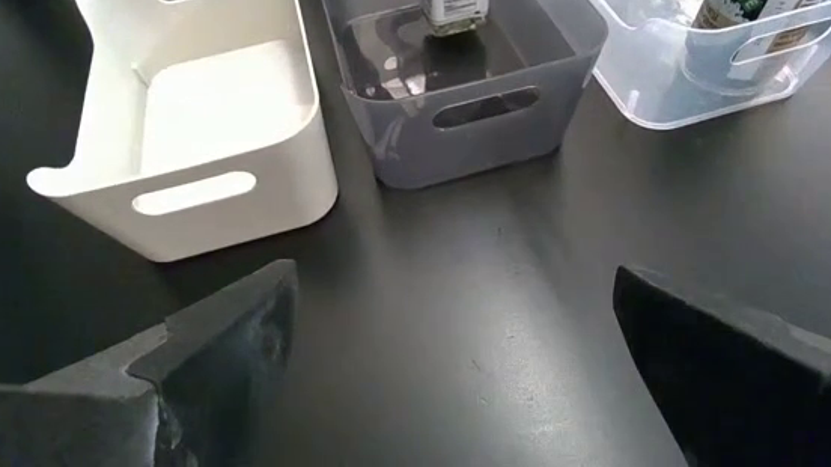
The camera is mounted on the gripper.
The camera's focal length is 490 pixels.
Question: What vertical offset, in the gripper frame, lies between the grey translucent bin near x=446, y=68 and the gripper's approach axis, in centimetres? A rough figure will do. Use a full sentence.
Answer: To line the gripper up with the grey translucent bin near x=446, y=68 in its own frame, it must move 2 centimetres up.

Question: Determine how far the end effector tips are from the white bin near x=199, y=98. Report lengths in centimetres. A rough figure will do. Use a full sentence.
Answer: The distance separating the white bin near x=199, y=98 from the fingertips is 32 centimetres.

